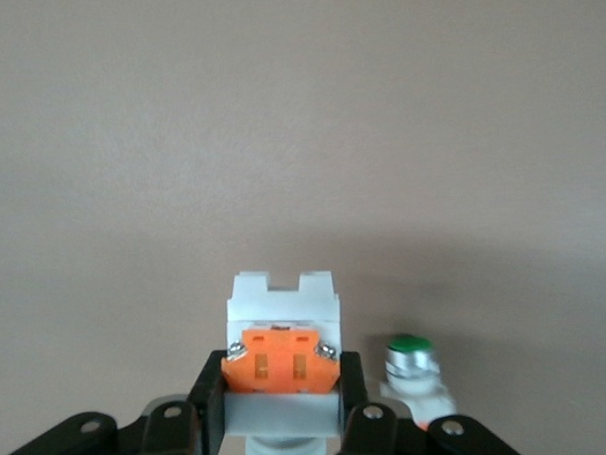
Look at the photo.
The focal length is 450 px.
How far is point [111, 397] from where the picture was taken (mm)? 292 mm
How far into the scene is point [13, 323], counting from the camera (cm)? 29.5 cm
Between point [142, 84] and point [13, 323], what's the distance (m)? 0.177 m
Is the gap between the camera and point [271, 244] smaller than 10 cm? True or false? false
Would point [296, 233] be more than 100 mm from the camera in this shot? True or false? true
